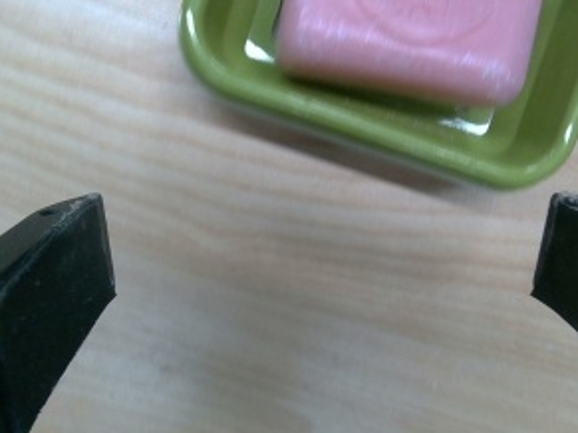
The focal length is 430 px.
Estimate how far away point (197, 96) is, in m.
0.160
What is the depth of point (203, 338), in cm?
16.7
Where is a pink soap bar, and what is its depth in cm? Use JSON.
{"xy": [404, 24], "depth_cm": 12.0}
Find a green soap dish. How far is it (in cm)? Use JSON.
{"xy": [497, 147], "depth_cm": 14.4}
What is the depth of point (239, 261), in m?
0.165
